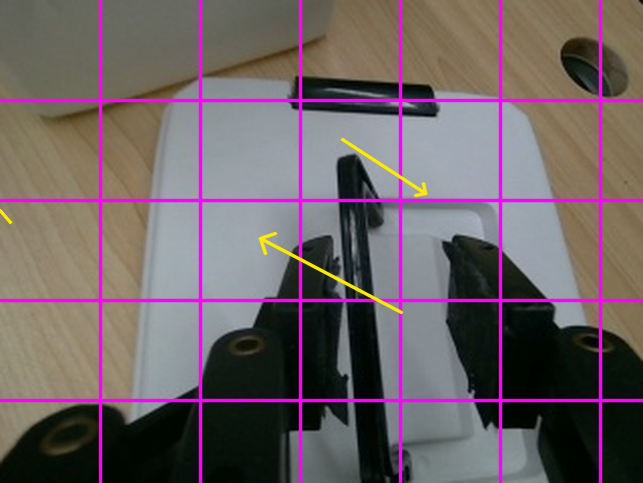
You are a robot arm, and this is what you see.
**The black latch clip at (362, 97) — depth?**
19.8 cm

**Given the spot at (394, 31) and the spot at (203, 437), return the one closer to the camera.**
the spot at (203, 437)

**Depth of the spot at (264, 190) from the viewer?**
17.8 cm

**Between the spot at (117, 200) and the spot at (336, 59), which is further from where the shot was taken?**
the spot at (336, 59)

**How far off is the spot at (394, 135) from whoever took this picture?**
19.5 cm

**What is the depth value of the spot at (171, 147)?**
18.0 cm

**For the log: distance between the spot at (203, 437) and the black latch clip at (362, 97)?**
17.3 cm

